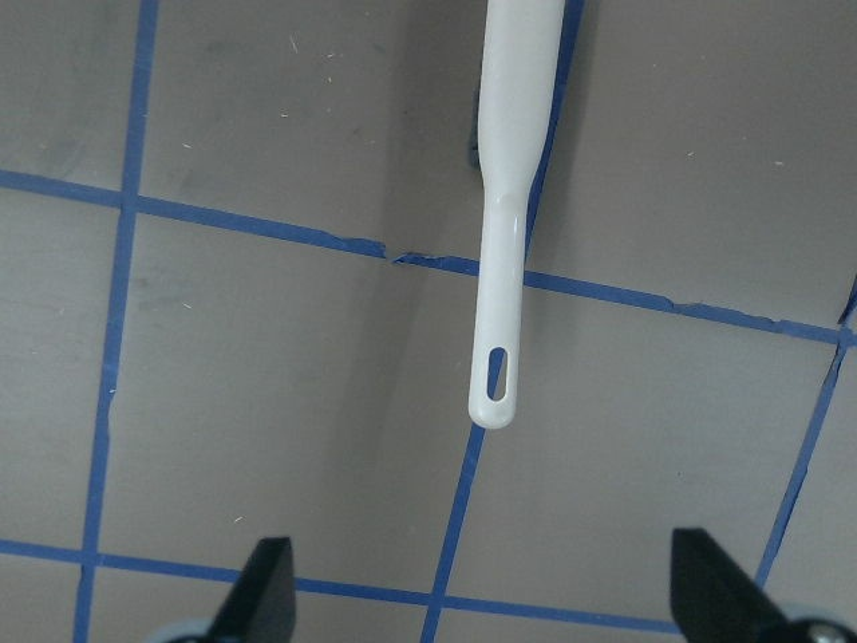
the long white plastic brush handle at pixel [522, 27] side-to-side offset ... Right 3 centimeters.
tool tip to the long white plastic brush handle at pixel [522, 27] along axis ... 17 centimeters.
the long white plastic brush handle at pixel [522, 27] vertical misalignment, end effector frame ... Up 19 centimeters.
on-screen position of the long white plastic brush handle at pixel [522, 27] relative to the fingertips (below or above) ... Above.
